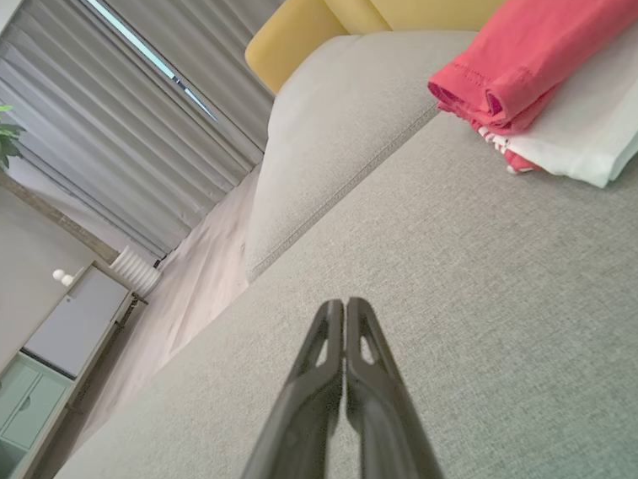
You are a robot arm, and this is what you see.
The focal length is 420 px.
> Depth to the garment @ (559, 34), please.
0.195 metres
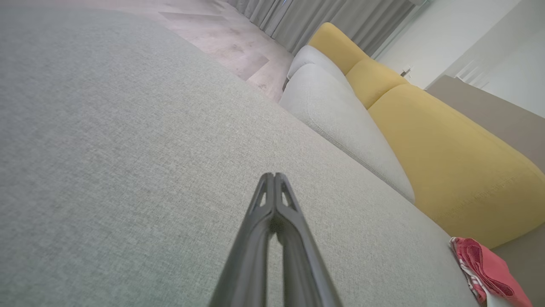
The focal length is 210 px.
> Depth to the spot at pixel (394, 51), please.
2.540 metres
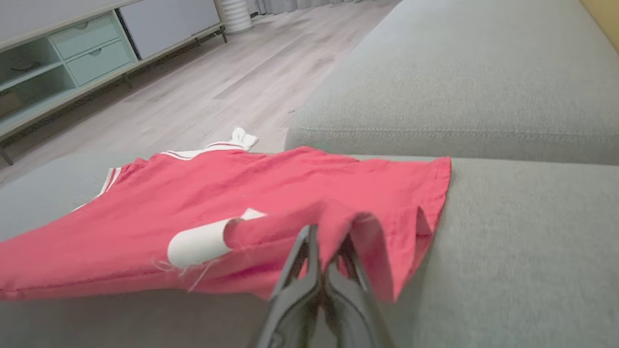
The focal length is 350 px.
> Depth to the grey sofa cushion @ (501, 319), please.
0.198 metres
